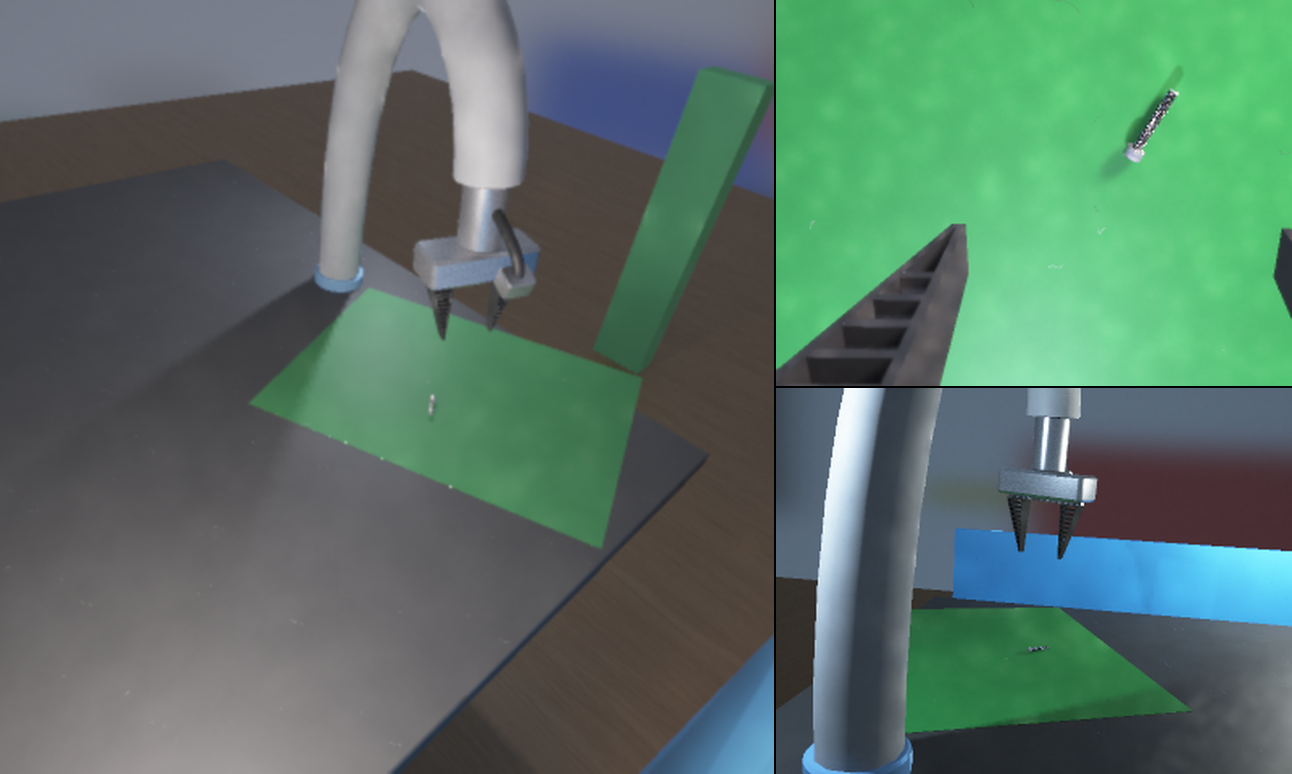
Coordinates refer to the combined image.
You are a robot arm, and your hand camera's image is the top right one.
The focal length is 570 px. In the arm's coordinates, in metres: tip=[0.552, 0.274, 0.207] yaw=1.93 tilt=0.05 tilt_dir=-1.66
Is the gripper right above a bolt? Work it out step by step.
Bolt: at (1151, 126)
Spot straight below the gripper: (1115, 74)
Offset right in the picture: about 0.017 m
Offset up in the picture: about -0.021 m
Picture right, in the arm's axes = (cos(yaw), sin(yaw)) = (cos(1.93), sin(1.93)) = (-0.352, 0.936)
Picture up, in the arm's axes = (-sin(yaw), cos(yaw)) = (-0.936, -0.352)
Move = offset right * picture right + offset up * picture up = 0.017 * (-0.352, 0.936) + (-0.021) * (-0.936, -0.352) = (0.014, 0.023) m
Target = tip + move = (0.552, 0.274) + (0.014, 0.023) = (0.566, 0.297) m
Distance to move = sqrt(0.014^2 + 0.023^2) = 0.027 m
Lined up (within 0.02 m)? 0.027 >= 0.02, so no
